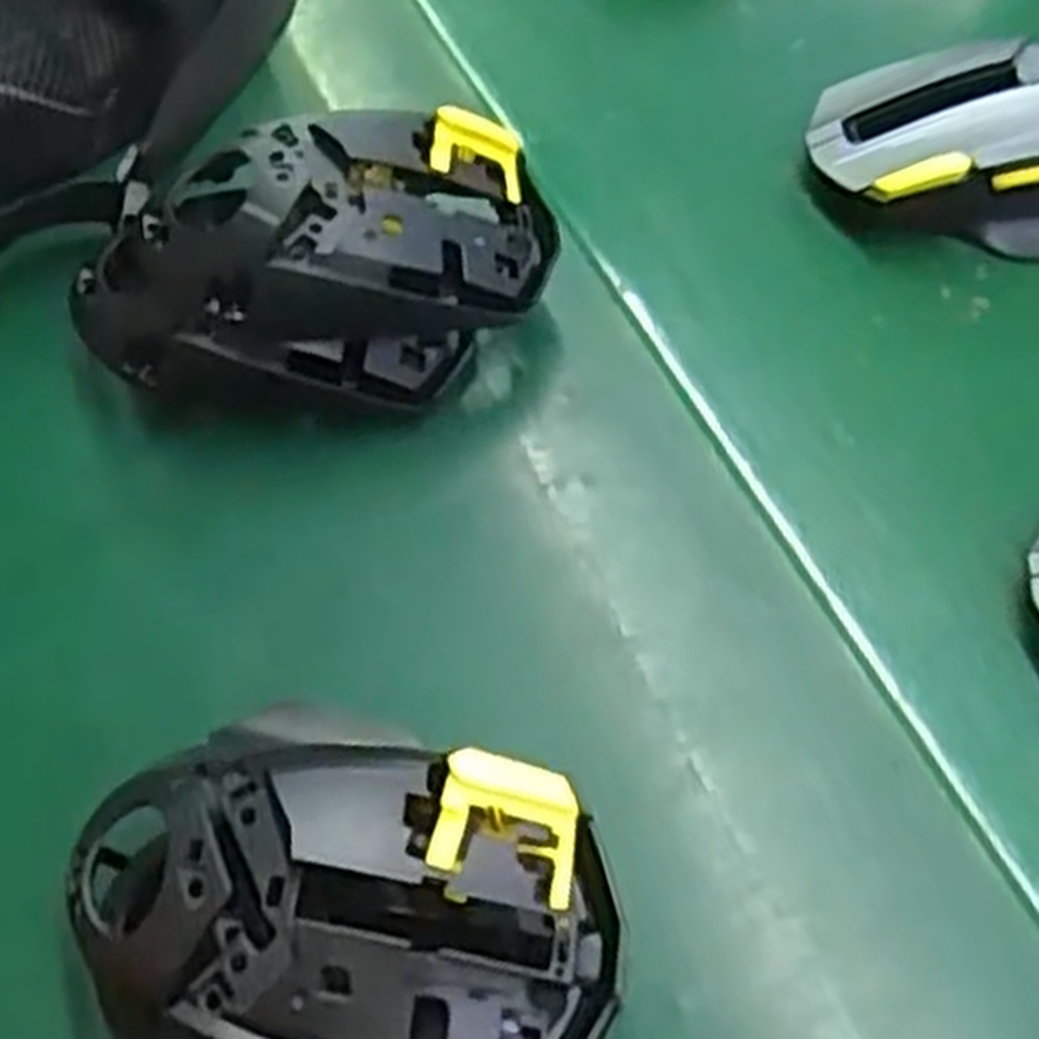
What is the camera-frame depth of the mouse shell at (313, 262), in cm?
38.6
